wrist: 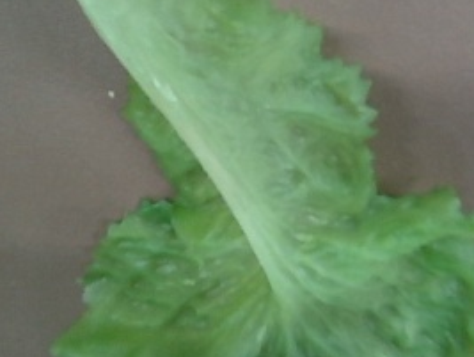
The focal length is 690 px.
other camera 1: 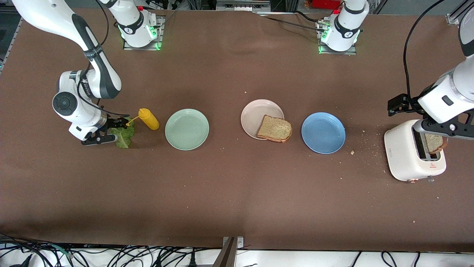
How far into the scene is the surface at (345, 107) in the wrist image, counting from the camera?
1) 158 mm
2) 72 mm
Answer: 1
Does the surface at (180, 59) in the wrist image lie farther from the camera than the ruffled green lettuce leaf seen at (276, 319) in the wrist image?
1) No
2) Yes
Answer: 1
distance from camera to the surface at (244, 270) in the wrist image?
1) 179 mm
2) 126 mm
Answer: 1
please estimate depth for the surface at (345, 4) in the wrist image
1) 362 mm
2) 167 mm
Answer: 2
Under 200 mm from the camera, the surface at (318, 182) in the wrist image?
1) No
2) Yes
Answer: 2
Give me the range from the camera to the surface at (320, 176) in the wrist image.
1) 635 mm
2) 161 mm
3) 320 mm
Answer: 2
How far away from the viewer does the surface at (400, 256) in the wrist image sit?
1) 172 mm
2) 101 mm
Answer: 1
